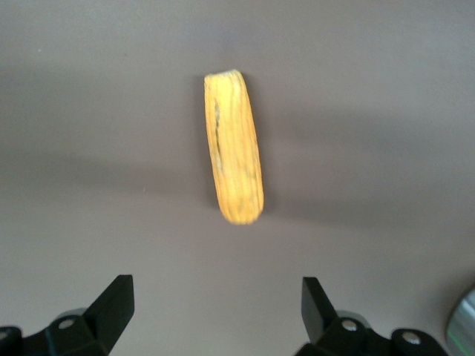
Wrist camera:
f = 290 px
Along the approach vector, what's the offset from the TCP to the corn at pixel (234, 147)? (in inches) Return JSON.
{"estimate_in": 4.7}
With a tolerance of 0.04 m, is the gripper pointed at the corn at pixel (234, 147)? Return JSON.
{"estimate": false}
